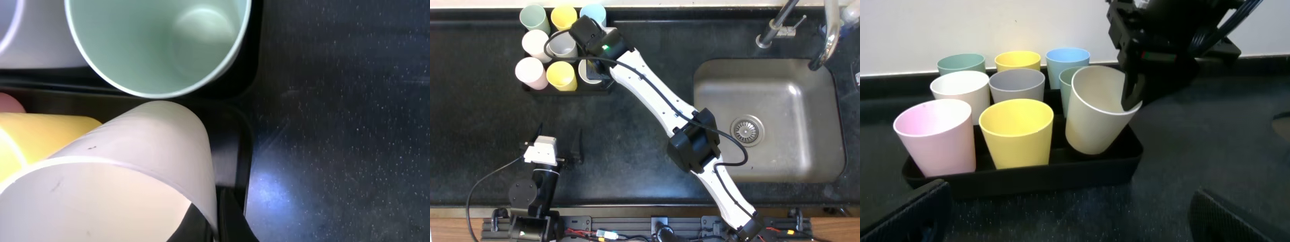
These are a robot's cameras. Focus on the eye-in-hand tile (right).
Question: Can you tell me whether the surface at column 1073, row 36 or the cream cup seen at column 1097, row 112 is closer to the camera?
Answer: That's the cream cup seen at column 1097, row 112.

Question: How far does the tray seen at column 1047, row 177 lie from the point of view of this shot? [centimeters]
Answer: The tray seen at column 1047, row 177 sits about 26.7 cm away.

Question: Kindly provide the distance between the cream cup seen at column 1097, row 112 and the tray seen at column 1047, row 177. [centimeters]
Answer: Roughly 9.0 cm.

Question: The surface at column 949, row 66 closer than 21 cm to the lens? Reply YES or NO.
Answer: NO

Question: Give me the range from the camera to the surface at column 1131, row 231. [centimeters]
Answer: It's about 24.6 cm away.

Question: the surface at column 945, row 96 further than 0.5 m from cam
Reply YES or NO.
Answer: NO

